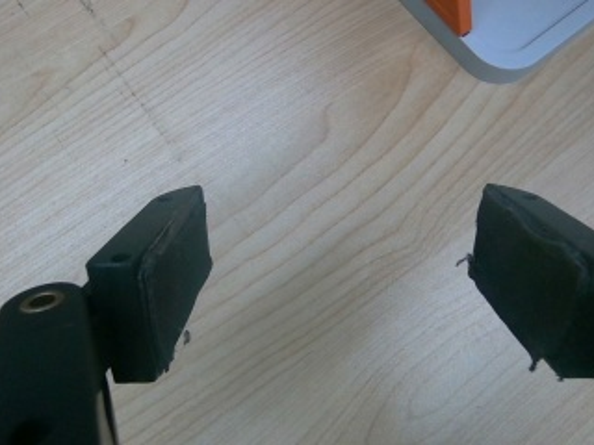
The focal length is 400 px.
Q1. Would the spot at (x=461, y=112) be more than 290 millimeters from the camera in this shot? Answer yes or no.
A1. No

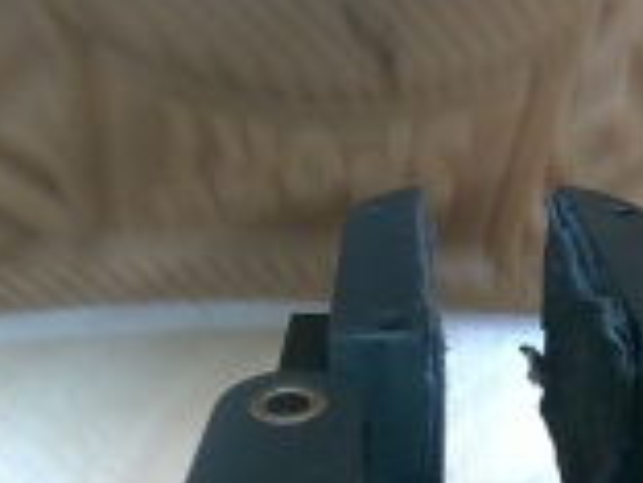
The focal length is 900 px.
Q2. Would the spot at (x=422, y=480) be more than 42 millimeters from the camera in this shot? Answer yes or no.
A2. Yes

